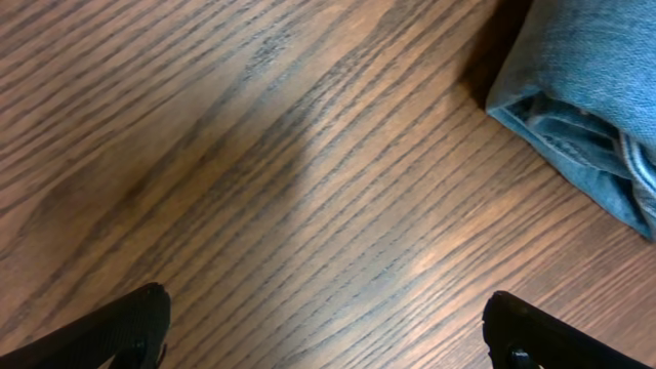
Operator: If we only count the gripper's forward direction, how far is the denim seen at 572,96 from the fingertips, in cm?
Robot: 3.4 centimetres
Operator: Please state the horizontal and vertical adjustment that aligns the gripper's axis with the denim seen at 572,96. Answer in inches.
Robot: 3.0 inches right, 2.0 inches up
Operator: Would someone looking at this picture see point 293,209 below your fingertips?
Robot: no
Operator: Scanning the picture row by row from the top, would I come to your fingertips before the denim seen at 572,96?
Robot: no
